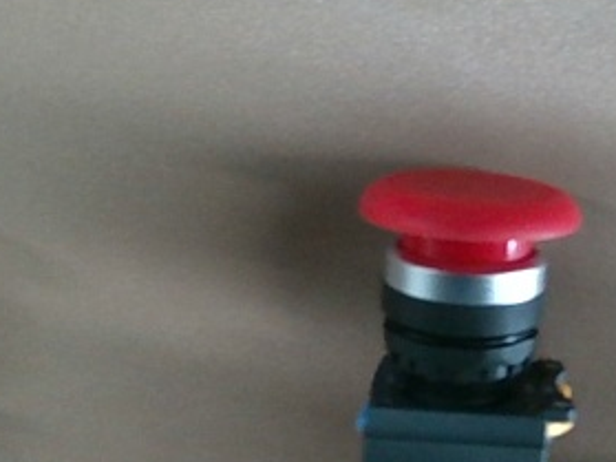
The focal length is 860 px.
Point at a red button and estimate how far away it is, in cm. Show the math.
Position in the image: (455, 217)
Edge pixels: (367, 219), (579, 219)
Size in pixels = 579 - 367 = 212 px
Real size ≈ 3.8 cm
Depth = focal length · real size / size in pixels = 860 · 3.8 / 212 = 15.4 cm
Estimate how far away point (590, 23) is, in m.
0.16
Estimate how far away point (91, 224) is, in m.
0.17
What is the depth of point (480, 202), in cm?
14.6
